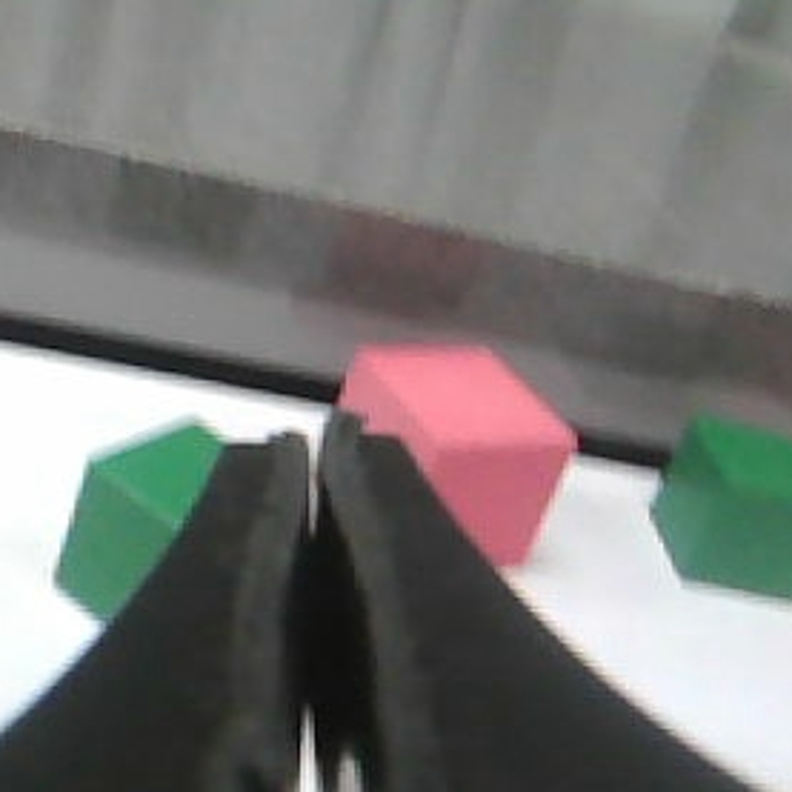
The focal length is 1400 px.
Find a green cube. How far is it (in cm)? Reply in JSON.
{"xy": [750, 504], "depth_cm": 52.1}
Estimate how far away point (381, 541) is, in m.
0.099
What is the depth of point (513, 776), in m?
0.068
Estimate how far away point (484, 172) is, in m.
0.617
